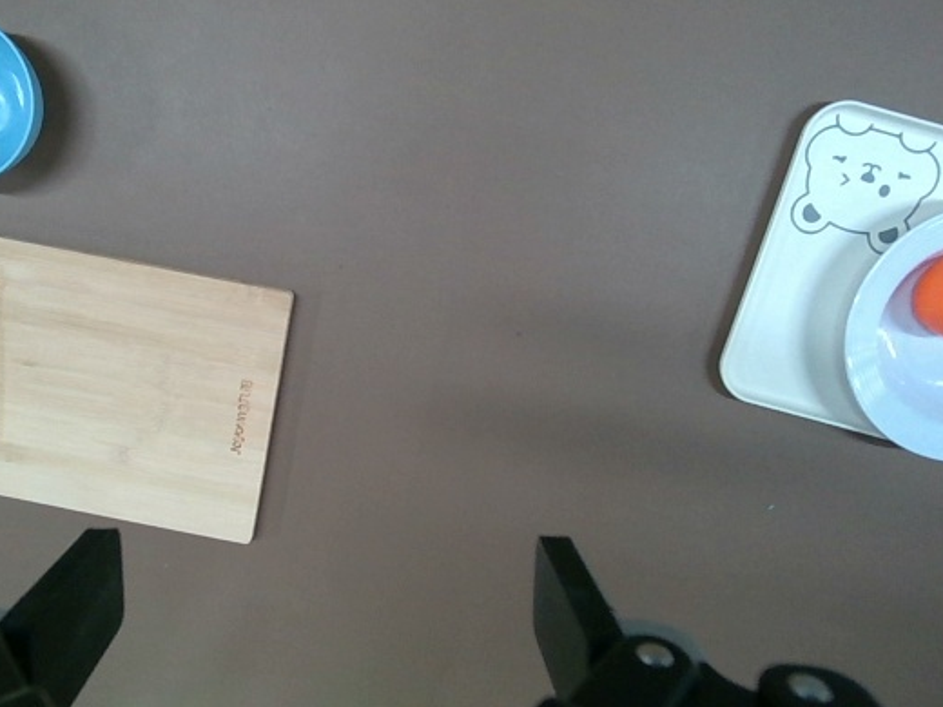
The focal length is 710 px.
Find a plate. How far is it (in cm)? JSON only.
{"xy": [898, 363], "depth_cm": 61.7}
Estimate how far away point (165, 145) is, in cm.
60.6
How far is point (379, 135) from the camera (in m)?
0.601
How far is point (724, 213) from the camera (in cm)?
60.5
